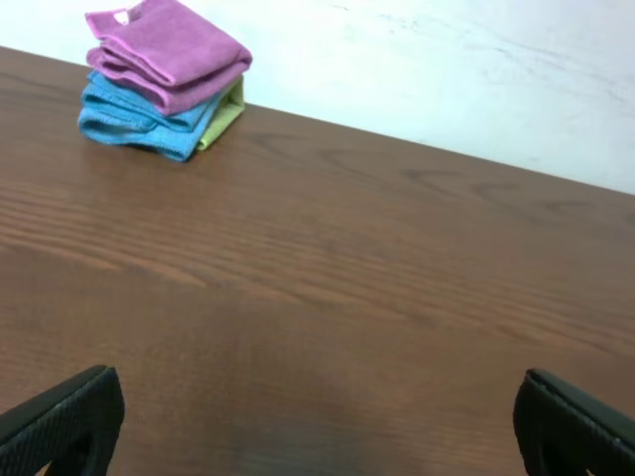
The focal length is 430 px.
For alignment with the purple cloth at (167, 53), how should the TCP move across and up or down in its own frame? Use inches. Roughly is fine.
6 in to the left; 2 in up
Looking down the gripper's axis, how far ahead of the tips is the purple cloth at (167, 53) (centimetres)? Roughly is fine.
38 cm
